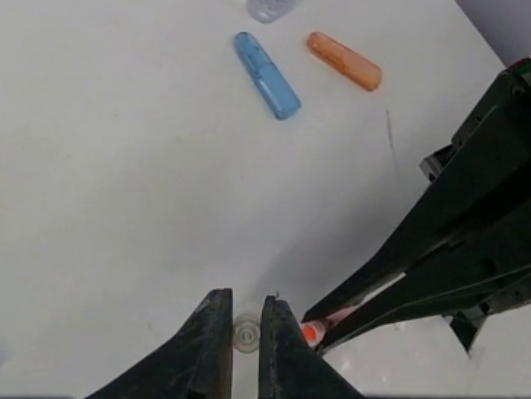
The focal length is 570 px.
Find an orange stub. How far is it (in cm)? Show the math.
Location: (330, 50)
Edge pixels: (308, 36), (379, 82)
Size in the image = √((379 − 308)² + (82 − 36)²) = 85 px
Real size ≈ 8.4 cm
Depth = focal length × real size ÷ size in the image = 570 × 8.4 ÷ 85 = 56.3 cm
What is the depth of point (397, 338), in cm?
51.0
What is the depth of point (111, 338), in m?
0.394
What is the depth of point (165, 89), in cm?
46.2
